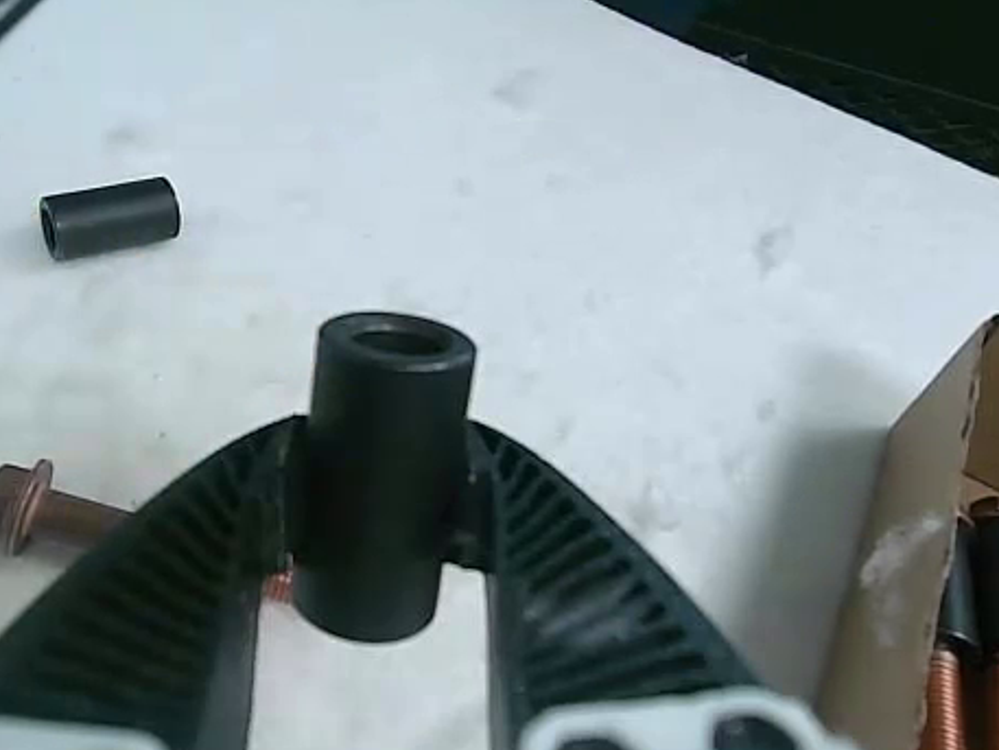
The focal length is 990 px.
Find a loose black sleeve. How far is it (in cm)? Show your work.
Pixel: (108, 219)
Endpoints: (42, 231), (178, 207)
Size in the image = √((178 - 42)² + (231 - 207)²) = 138 px
True size ≈ 3.5 cm
Distance from the camera = focal length × true size / size in the image = 990 × 3.5 / 138 = 25.1 cm
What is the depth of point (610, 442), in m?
0.26
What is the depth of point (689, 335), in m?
0.30
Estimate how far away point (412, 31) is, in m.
0.39
